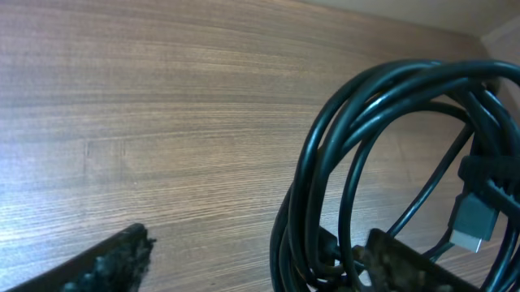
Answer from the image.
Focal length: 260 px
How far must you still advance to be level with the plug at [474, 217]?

0.05 meters ahead.

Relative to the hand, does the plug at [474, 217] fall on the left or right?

Right, as far as I can tell.

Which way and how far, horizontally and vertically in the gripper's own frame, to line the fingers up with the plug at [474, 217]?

Go 0.13 meters to the right and 0.03 meters down.

